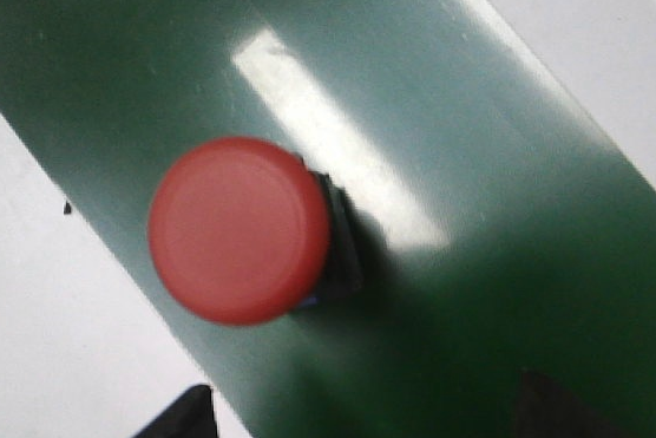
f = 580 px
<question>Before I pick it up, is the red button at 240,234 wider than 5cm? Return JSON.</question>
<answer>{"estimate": false}</answer>
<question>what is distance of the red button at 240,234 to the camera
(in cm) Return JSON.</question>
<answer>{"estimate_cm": 10.6}</answer>
